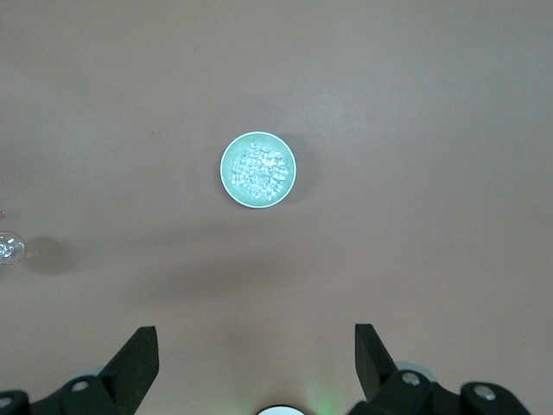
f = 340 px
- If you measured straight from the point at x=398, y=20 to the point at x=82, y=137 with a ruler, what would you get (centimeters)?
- ~63.2 cm
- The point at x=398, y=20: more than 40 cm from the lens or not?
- Yes
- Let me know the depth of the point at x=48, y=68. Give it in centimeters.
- ~62.4 cm
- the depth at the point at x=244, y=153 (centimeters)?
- ~61.8 cm
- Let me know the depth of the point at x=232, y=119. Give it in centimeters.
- ~63.2 cm
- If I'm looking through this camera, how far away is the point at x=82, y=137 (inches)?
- ~25.3 in
